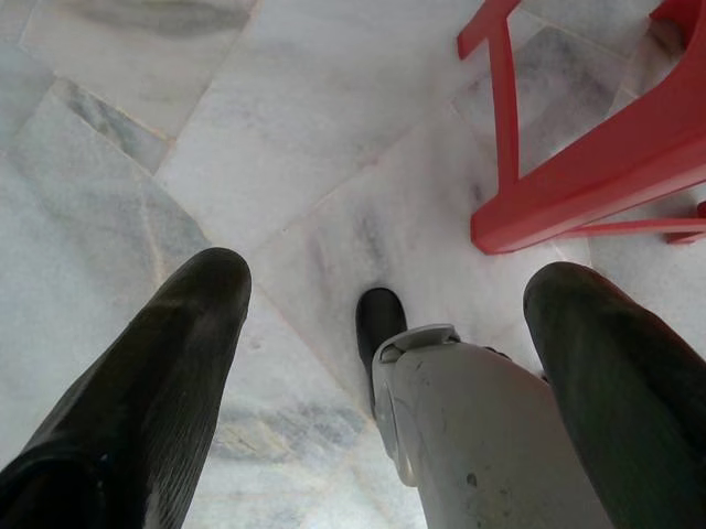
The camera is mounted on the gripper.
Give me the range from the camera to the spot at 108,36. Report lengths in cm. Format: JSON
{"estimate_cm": 65.9}
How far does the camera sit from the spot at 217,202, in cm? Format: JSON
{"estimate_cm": 64.8}
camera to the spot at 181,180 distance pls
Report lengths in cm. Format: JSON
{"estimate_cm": 64.9}
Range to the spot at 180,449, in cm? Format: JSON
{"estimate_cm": 6.6}
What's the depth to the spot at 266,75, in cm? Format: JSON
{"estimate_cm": 65.8}
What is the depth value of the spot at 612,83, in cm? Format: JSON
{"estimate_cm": 66.5}
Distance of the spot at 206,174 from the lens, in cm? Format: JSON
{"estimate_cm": 65.0}
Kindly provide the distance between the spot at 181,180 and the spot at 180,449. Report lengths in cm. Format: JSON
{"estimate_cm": 64.2}
